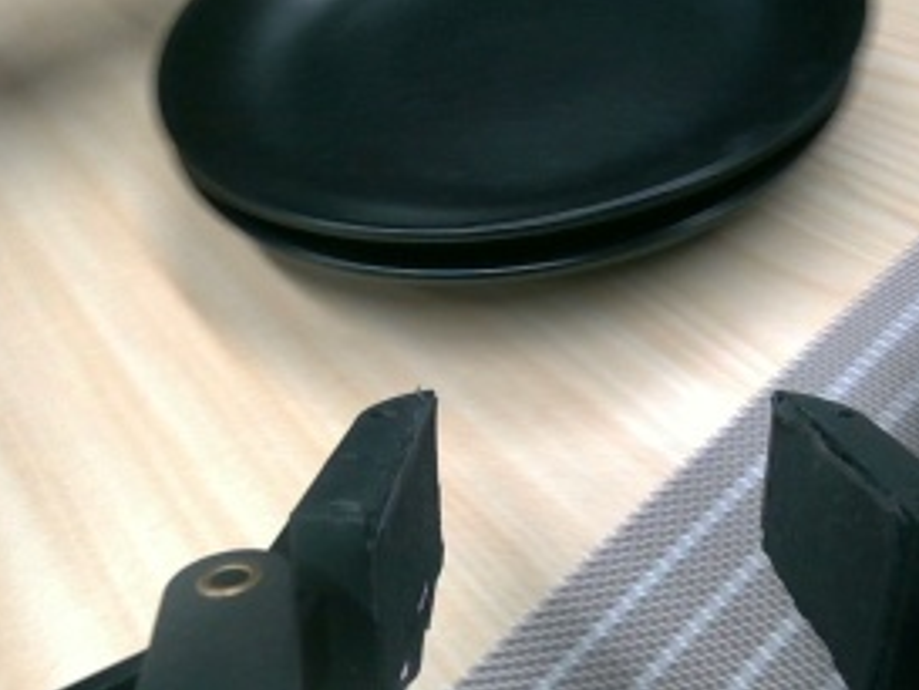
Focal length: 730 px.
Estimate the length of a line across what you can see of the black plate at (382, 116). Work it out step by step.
Physical size ~ 17.5 cm
Opposite edges: (163, 116), (819, 116)
Size in the image = 819 - 163 = 656 px
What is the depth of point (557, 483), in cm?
16.6
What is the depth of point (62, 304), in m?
0.218
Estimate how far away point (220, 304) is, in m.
0.210
